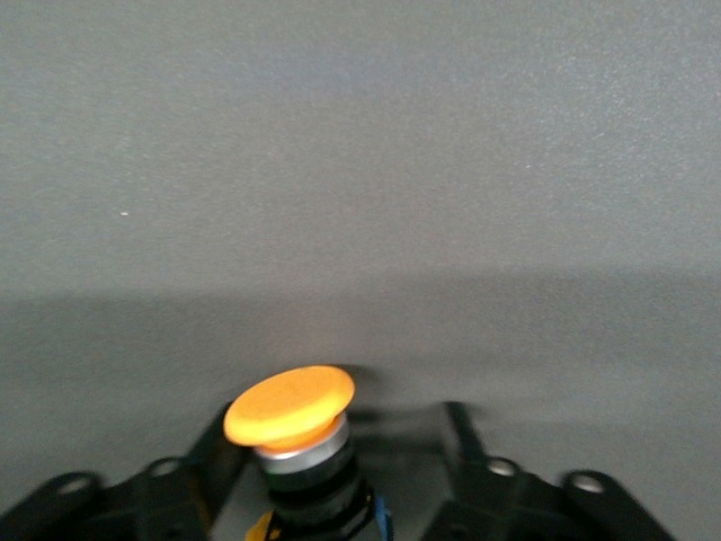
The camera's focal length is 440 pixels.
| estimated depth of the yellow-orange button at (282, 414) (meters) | 0.126 |
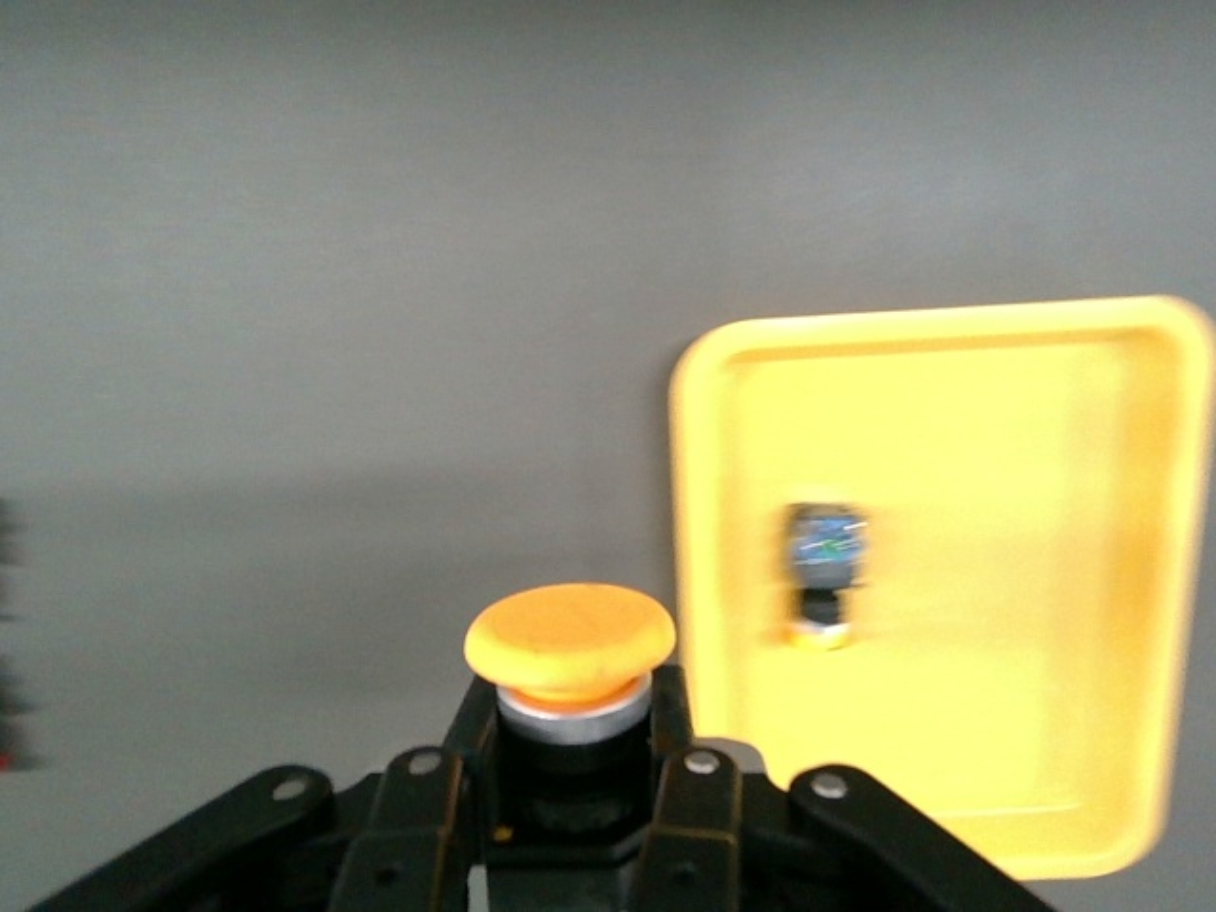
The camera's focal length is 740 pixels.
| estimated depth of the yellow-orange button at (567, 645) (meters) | 0.126 |
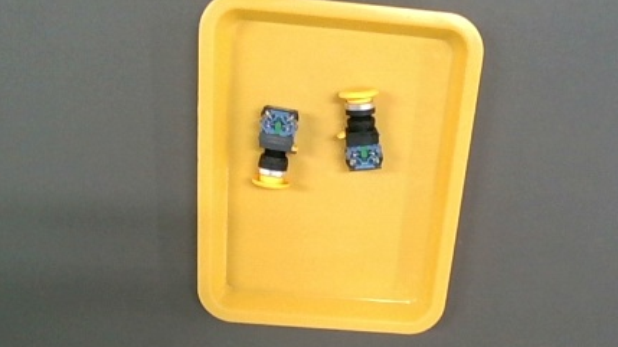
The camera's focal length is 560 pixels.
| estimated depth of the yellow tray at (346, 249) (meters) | 0.610 |
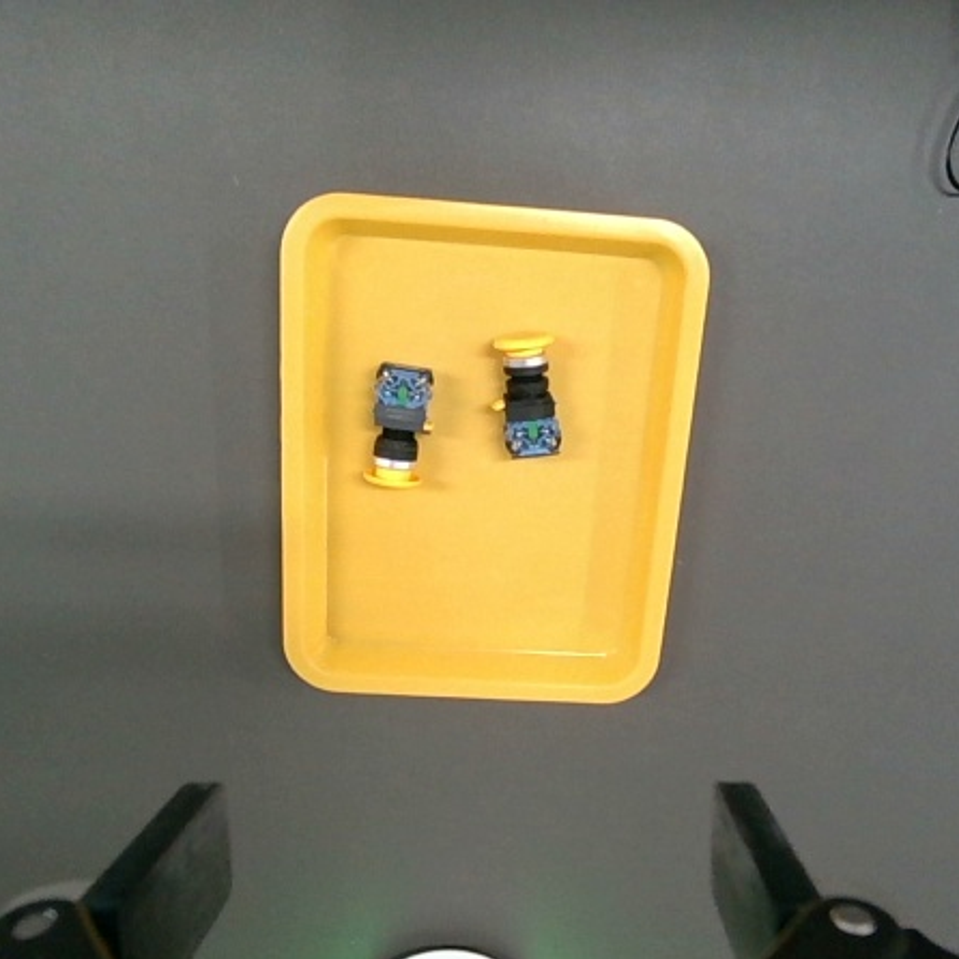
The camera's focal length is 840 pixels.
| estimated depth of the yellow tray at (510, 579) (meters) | 0.602 |
